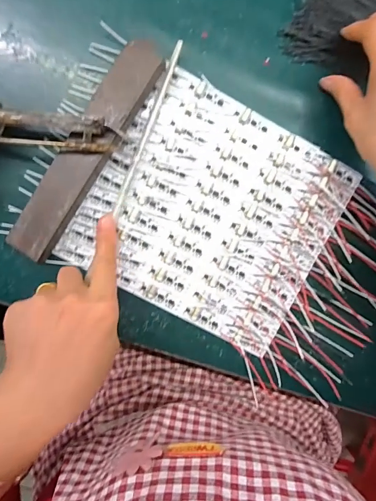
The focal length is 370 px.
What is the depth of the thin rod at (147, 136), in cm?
32.3
